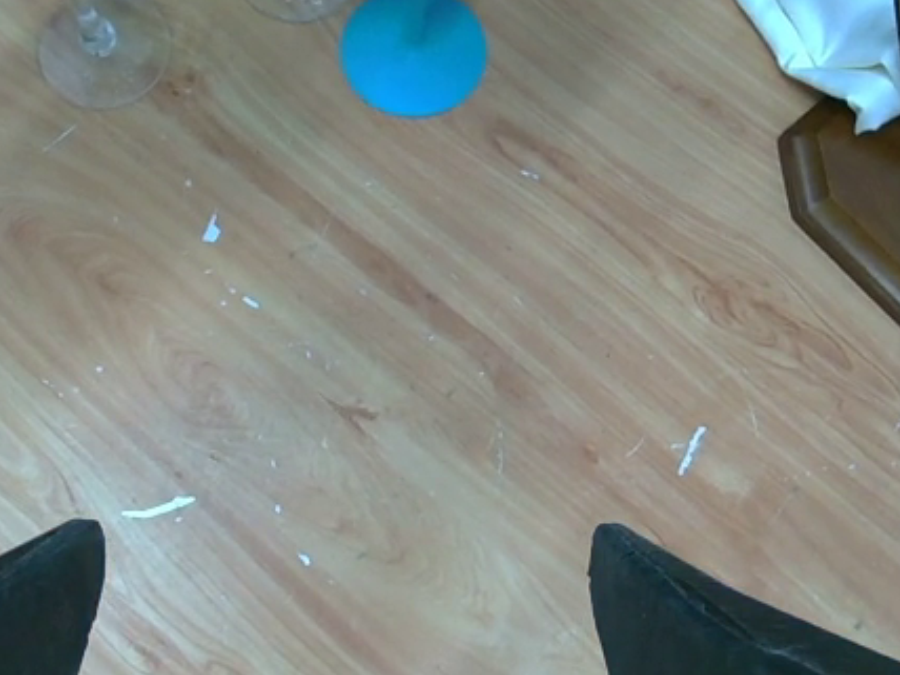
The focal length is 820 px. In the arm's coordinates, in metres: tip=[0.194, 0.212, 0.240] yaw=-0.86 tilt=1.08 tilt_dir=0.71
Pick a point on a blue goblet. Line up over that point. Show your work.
Blue goblet: pixel (415, 45)
Spot straight below the gripper: (362, 585)
Gap right in the image ≈ 0.026 m
Gap up in the image ≈ 0.269 m
Image right, in the arm's axes = (cos(yaw), sin(yaw)) = (cos(-0.86), sin(-0.86)) = (0.652, -0.758)
Image up, in the arm's axes = (-sin(yaw), cos(yaw)) = (0.758, 0.652)
Move = gap right × image right + gap up × image up = 0.026 × (0.652, -0.758) + 0.269 × (0.758, 0.652) = (0.221, 0.156) m
Target = tip + move = (0.194, 0.212) + (0.221, 0.156) = (0.415, 0.368) m
Length of the move = √(0.221² + 0.156²) = 0.271 m
Lined up before moving (within 0.02 m)? 0.271 ≥ 0.02, so no
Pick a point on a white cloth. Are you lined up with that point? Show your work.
White cloth: pixel (821, 13)
Spot straight below the gripper: (362, 585)
Gap right in the image ≈ 0.225 m
Gap up in the image ≈ 0.276 m
Image right, in the arm's axes = (cos(yaw), sin(yaw)) = (cos(-0.86), sin(-0.86)) = (0.652, -0.758)
Image up, in the arm's axes = (-sin(yaw), cos(yaw)) = (0.758, 0.652)
Move = gap right × image right + gap up × image up = 0.225 × (0.652, -0.758) + 0.276 × (0.758, 0.652) = (0.356, 0.009) m
Target = tip + move = (0.194, 0.212) + (0.356, 0.009) = (0.550, 0.221) m
Length of the move = √(0.356² + 0.009²) = 0.356 m
Lined up (within 0.02 m)? 0.356 ≥ 0.02, so no
